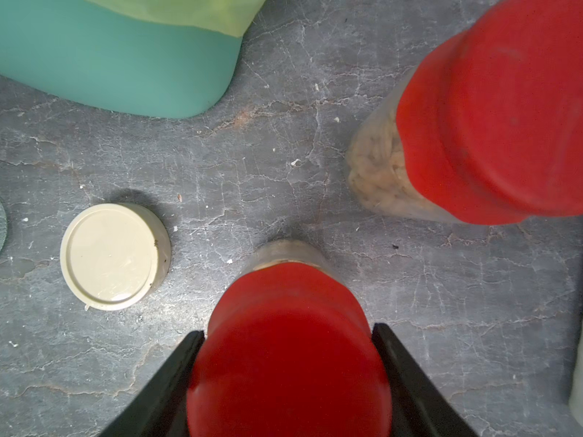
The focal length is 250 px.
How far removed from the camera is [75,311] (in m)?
0.209

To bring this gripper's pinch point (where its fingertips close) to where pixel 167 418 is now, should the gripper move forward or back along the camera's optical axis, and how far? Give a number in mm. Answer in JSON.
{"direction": "back", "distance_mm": 29}

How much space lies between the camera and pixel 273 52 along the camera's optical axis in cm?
19.8

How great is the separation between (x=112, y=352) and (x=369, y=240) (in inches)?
9.45

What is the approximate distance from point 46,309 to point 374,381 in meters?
0.277

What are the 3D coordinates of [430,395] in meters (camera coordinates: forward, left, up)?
(0.066, -0.036, -0.042)

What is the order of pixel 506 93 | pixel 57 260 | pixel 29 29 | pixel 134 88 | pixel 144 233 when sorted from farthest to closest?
pixel 57 260 > pixel 144 233 > pixel 134 88 > pixel 29 29 > pixel 506 93

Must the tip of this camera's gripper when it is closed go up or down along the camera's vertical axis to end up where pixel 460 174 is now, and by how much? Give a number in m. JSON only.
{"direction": "up", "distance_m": 0.062}

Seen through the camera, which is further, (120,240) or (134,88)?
(120,240)

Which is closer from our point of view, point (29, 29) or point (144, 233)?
point (29, 29)

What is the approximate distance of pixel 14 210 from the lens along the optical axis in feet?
0.669

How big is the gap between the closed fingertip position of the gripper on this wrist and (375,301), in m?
0.135

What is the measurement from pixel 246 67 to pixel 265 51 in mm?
20

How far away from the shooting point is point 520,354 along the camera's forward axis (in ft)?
0.695

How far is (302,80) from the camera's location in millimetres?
199

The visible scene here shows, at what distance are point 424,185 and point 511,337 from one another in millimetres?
200

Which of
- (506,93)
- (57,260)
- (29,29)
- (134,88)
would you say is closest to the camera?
(506,93)

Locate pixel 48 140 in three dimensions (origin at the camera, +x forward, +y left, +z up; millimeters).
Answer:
(201, 211, 63)

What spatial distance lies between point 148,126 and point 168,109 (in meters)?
0.041

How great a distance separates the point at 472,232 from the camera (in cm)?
20.6

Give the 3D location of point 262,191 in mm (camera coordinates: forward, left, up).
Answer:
(204, 25, 22)

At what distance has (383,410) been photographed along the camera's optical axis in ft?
0.247

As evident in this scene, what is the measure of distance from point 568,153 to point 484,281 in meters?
0.168

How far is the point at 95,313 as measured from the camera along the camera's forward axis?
0.209 metres

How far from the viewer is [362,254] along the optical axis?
20.7 cm

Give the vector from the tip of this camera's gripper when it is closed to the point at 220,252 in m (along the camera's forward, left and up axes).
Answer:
(0.110, 0.058, 0.022)

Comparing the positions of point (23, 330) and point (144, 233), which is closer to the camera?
point (144, 233)
